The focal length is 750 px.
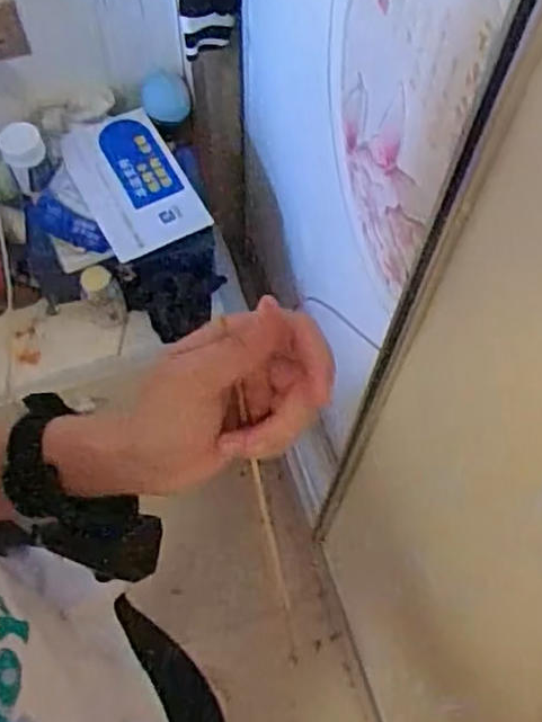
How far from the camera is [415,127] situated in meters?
0.563

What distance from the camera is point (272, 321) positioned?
353 millimetres

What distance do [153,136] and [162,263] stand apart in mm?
182

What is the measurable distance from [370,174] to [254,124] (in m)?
0.389

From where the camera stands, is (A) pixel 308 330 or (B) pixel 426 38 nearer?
(A) pixel 308 330

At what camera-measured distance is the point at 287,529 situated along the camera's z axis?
51.92 inches

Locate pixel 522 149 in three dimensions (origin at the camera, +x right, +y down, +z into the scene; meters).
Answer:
(0.106, -0.089, 0.310)

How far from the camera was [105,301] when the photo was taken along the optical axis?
0.998m

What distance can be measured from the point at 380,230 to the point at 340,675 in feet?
2.917

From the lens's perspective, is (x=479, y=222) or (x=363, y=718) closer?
(x=479, y=222)

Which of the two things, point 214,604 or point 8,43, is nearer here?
point 8,43

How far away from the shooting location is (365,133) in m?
0.655

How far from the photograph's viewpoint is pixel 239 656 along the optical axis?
4.375 feet

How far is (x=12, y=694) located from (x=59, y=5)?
0.860 meters

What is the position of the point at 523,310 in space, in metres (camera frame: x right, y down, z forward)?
(0.122, -0.025, 0.361)

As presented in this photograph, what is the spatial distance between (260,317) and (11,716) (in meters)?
0.194

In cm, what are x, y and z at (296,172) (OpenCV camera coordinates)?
(3.5, -25.6, 101.0)

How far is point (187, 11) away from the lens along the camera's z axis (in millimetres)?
920

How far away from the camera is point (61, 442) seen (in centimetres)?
37.2

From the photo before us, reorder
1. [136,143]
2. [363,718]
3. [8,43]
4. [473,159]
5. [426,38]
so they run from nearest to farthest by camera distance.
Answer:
[473,159] → [426,38] → [8,43] → [136,143] → [363,718]

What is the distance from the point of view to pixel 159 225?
989mm

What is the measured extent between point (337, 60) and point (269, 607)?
3.182ft

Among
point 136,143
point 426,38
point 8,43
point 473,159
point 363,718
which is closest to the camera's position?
point 473,159
